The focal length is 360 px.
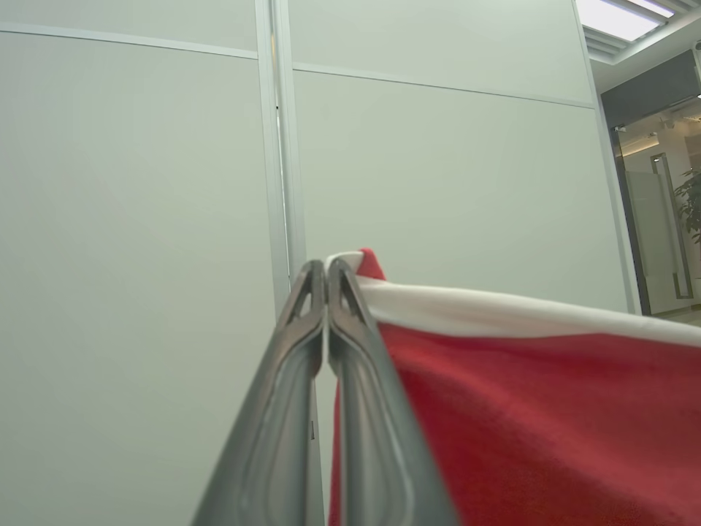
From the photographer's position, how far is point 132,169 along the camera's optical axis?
23.81 inches

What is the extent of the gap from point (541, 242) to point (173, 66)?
3.193 ft

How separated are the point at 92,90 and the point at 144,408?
57.7 cm

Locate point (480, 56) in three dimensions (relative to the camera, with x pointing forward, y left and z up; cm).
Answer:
(99.2, -35.6, 56.8)

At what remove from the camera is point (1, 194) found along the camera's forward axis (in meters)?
0.512

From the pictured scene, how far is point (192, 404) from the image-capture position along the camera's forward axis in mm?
597

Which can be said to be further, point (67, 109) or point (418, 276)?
point (418, 276)

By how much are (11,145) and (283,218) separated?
1.598ft

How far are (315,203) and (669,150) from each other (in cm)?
413.0

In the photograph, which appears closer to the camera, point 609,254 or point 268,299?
point 268,299

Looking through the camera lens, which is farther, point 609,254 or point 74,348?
point 609,254

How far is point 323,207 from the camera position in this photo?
0.756 m

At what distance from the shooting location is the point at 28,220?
52.5 cm

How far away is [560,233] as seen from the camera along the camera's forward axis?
3.346ft

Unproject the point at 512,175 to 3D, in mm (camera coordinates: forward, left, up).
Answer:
(977, -425, 231)

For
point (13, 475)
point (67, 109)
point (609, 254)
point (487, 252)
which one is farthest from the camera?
point (609, 254)

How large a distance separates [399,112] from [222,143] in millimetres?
429

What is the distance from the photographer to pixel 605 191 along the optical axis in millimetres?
1120

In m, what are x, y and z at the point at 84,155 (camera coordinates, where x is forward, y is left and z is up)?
(0.573, 0.468, 0.189)

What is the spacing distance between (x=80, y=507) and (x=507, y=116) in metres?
1.251

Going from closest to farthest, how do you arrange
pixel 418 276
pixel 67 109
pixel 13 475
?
pixel 13 475, pixel 67 109, pixel 418 276

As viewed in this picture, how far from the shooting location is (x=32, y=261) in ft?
1.706

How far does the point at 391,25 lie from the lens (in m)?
0.891
